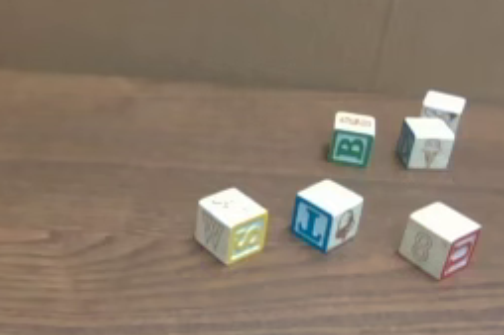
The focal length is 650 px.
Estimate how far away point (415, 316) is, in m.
0.35
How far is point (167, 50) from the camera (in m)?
0.63
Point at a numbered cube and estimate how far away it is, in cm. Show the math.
Pixel: (233, 219)
Edge pixels: (196, 239), (265, 212)
Size in the image = √((265 - 196)² + (239 - 212)²) = 74 px
Actual size ≈ 4.5 cm
Depth = focal length × actual size / size in the image = 650 × 4.5 / 74 = 39.5 cm
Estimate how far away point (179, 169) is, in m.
0.48
